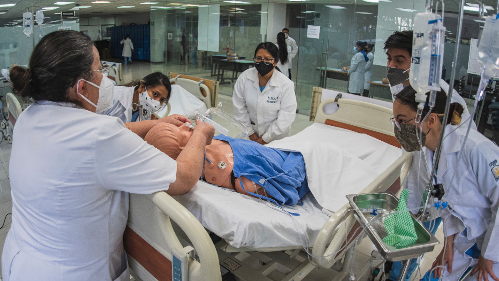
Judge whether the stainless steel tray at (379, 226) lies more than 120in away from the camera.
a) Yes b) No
b
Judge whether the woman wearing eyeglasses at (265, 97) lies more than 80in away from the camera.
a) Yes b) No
a
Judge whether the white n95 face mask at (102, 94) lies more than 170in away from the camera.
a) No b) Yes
a
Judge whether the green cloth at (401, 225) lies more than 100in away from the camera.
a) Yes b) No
b
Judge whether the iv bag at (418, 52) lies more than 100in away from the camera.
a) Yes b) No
b
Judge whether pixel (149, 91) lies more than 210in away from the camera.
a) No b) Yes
a
